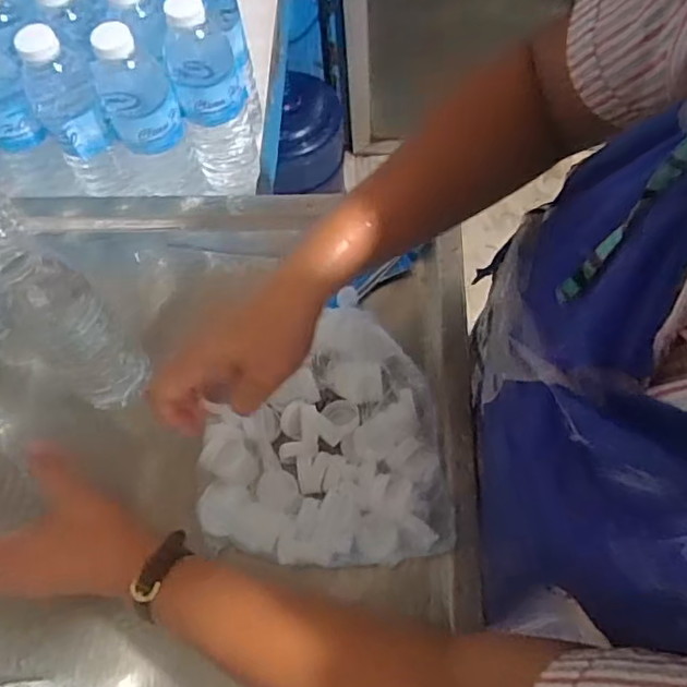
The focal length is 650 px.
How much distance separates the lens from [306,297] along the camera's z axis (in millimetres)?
394

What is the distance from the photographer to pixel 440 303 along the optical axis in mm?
572

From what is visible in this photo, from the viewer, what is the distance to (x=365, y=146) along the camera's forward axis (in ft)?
5.540

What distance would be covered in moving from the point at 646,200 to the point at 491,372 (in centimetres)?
14.0

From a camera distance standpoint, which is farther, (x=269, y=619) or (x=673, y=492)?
(x=269, y=619)

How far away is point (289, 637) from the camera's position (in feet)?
1.176

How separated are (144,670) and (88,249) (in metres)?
0.367

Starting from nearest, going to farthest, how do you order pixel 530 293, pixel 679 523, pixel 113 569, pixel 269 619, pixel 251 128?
pixel 679 523
pixel 530 293
pixel 269 619
pixel 113 569
pixel 251 128

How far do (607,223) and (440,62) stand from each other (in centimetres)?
190.0

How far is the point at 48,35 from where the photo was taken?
52.0cm

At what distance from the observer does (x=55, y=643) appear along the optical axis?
0.481 metres

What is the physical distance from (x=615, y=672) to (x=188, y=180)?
1.862 ft

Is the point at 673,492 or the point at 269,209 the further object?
the point at 269,209

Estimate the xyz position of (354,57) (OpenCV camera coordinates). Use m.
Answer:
(0.027, -0.665, 1.504)

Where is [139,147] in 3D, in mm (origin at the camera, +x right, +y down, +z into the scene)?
(-183, -175, 578)

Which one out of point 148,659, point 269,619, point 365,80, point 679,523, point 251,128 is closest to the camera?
point 679,523

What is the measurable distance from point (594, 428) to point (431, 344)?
305mm

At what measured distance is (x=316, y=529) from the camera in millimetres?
486

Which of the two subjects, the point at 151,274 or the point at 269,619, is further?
the point at 151,274

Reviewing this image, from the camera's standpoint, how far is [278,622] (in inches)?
14.44

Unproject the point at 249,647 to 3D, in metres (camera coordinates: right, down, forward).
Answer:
(-0.053, 0.171, 0.364)

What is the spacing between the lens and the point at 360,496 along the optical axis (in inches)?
19.37

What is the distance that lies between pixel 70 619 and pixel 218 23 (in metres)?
0.513
